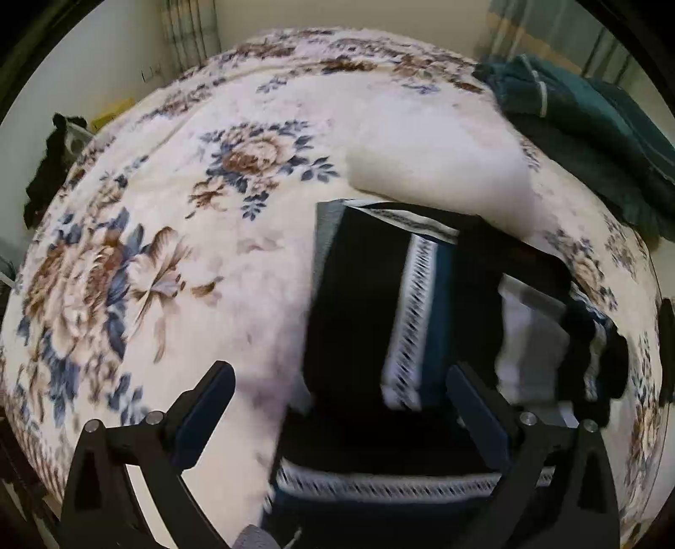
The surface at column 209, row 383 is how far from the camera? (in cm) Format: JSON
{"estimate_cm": 8.8}

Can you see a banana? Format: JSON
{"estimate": false}

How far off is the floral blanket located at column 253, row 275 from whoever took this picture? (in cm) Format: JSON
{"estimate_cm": 25.8}

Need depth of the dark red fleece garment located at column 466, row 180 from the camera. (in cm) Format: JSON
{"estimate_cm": null}

